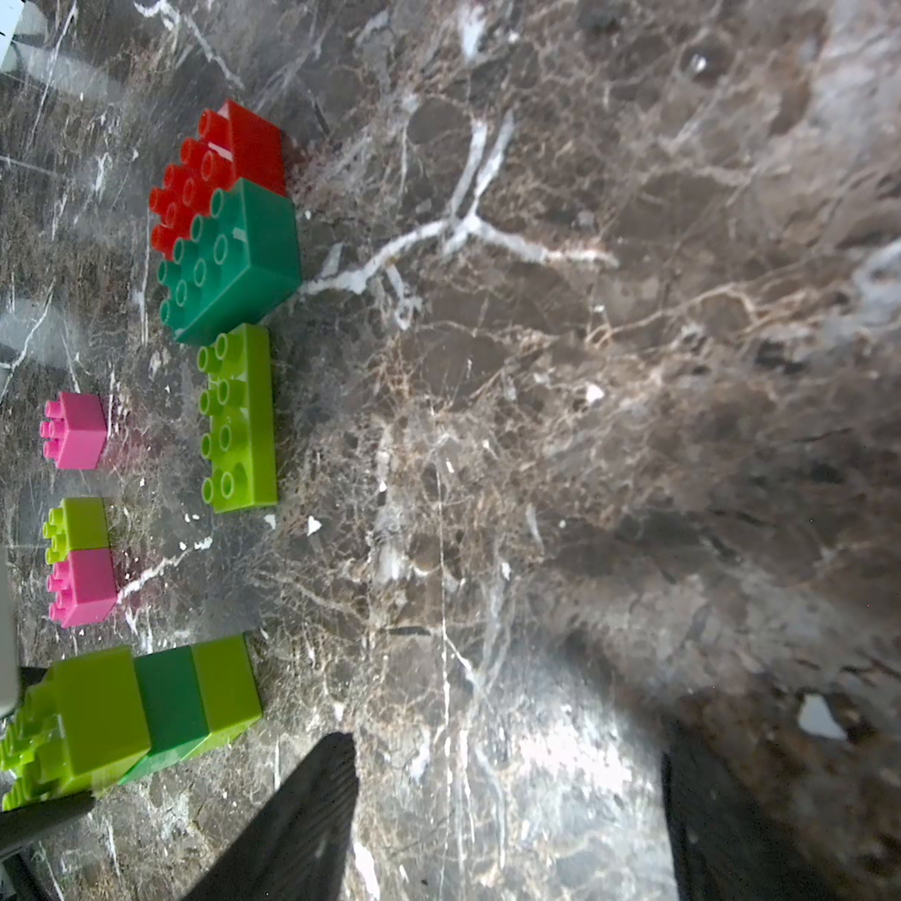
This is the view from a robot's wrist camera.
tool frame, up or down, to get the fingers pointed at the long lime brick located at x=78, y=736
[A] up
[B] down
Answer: B
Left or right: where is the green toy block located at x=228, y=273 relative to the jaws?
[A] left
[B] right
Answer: A
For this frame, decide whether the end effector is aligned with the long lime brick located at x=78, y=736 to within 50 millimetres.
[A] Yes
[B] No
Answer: B
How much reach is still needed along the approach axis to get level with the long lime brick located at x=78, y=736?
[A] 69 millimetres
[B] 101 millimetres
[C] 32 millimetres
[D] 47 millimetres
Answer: C
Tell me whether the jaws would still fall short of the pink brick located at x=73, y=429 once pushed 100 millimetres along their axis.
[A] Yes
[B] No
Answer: A
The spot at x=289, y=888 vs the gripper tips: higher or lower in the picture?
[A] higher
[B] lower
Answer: B
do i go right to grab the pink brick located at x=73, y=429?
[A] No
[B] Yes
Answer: A
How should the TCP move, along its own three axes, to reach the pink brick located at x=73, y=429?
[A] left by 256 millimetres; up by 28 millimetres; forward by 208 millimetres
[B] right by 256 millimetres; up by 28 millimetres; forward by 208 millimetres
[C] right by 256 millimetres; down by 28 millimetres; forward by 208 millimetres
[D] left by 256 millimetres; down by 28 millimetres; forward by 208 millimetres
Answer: D
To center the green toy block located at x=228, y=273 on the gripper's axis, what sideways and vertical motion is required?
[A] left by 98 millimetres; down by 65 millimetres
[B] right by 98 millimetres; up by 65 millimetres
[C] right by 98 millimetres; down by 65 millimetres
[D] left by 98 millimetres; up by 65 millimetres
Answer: D
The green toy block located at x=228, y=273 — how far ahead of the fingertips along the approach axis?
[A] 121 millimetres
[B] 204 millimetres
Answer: A
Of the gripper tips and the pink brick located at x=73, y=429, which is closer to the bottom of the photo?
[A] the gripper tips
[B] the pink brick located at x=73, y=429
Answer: A
